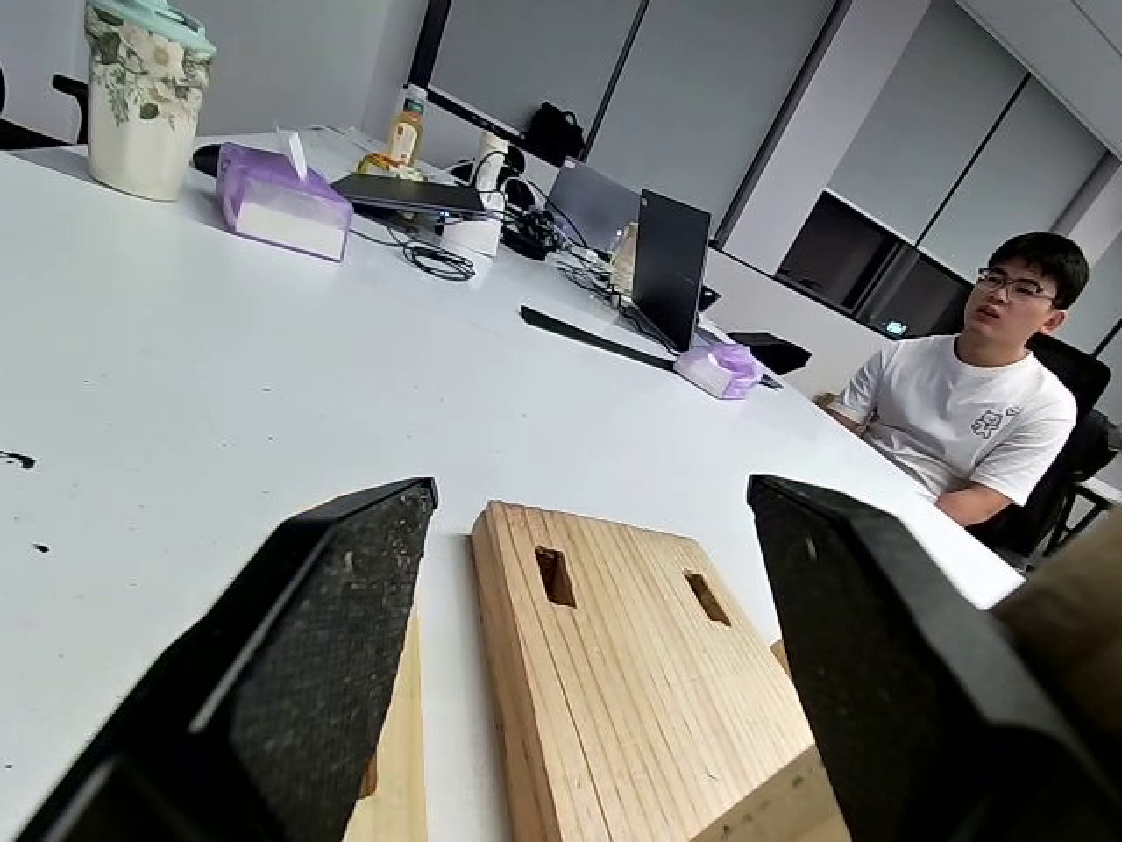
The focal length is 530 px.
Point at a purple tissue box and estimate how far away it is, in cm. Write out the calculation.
Position in the image: (277, 209)
Edge pixels: (271, 242), (291, 166)
Size in the image = √((291 - 271)² + (242 - 166)²) = 79 px
Actual size ≈ 7.5 cm
Depth = focal length · actual size / size in the image = 530 · 7.5 / 79 = 50.3 cm
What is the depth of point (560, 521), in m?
0.274
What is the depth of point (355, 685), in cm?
7.0
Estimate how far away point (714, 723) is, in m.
0.205
